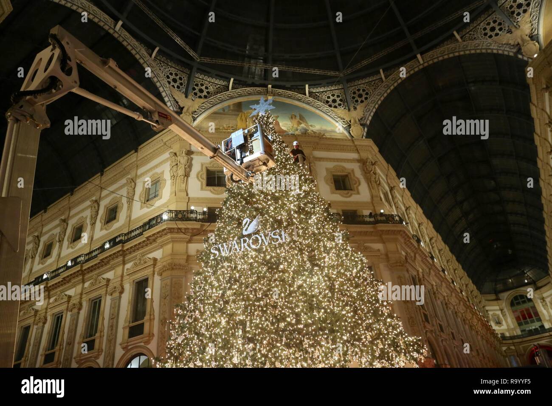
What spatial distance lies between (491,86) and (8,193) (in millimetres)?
29427

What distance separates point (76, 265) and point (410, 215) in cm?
2402

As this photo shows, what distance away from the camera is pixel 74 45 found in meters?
6.00

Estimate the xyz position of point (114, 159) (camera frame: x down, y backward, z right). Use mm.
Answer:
(-3067, -23328, -11247)

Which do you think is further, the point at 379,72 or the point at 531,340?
the point at 531,340

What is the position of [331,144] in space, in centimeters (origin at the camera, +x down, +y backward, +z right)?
(-394, -2255, 374)

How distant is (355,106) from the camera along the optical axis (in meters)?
24.5

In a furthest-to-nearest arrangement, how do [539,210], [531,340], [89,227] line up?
[531,340]
[539,210]
[89,227]

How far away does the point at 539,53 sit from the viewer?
14.3 metres

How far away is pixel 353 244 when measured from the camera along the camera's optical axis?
18.6m

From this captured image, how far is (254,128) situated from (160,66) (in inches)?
619

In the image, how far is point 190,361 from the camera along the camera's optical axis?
962 cm

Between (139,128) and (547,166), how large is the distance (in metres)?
24.2

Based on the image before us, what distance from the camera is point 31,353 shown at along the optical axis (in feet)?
63.6

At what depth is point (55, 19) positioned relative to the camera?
694 inches

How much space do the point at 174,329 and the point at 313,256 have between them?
529cm

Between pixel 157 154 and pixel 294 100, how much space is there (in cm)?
1018

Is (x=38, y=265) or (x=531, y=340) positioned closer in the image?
(x=38, y=265)

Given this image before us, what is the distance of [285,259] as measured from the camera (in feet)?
32.8

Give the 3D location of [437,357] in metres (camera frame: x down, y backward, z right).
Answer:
(8.19, -17.73, 8.57)

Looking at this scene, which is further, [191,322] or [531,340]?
[531,340]

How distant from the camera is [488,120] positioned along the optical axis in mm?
28094
